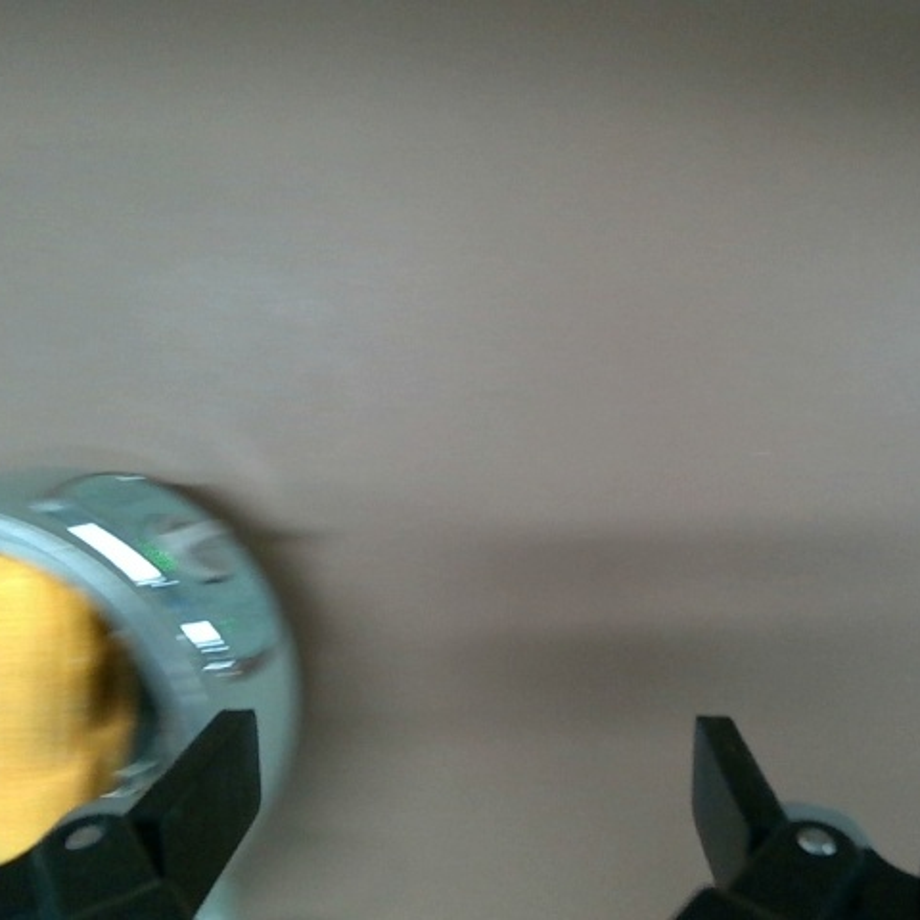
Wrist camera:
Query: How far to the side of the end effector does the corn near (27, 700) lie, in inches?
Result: left: 8.8 in
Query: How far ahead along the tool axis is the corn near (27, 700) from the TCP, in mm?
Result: ~173 mm
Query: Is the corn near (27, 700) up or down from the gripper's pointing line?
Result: down
